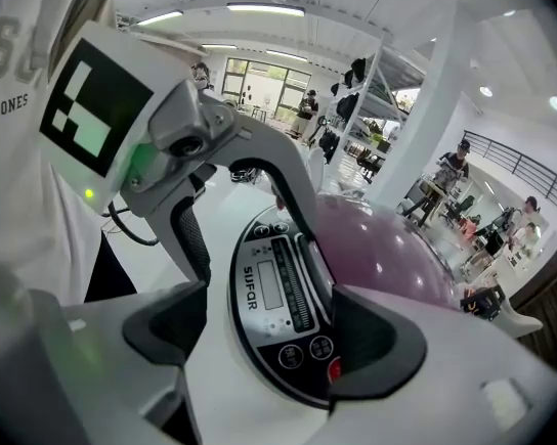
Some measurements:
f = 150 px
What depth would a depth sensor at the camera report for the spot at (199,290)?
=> 6.1 cm
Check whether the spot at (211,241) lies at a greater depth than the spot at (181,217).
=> yes
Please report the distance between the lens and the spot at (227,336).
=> 23.3 cm
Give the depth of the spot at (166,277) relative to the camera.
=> 26.5 cm
